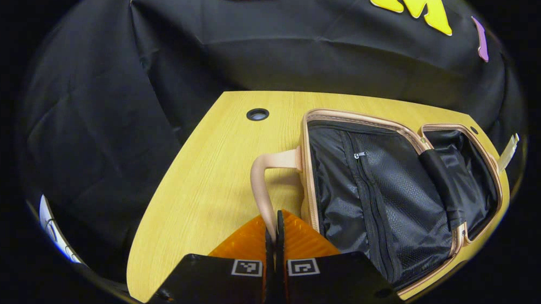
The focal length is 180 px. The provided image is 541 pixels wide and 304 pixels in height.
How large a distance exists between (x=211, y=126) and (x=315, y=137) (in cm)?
22.5

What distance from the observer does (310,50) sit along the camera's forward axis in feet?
1.131

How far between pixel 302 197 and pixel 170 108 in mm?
513

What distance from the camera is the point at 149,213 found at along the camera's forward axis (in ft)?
0.643

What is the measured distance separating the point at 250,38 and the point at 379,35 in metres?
0.335

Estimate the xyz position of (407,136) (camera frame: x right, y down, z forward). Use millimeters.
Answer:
(238, -26, 226)

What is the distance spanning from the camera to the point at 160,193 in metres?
0.225

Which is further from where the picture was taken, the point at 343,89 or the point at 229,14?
the point at 343,89

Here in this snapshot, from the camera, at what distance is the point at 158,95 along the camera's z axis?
43.3 cm

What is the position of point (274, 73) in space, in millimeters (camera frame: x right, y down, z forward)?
(9, -236, 409)

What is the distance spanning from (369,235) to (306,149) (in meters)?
0.129

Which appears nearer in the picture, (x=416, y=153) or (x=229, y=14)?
(x=416, y=153)

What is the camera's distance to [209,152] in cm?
28.9

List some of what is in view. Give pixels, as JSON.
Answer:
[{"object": "black strap", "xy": [442, 182]}, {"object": "mesh pocket", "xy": [396, 198]}]

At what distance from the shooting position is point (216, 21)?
0.953 feet

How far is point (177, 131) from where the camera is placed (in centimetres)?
53.8

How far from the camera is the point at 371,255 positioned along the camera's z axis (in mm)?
120

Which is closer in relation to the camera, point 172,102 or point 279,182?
point 279,182
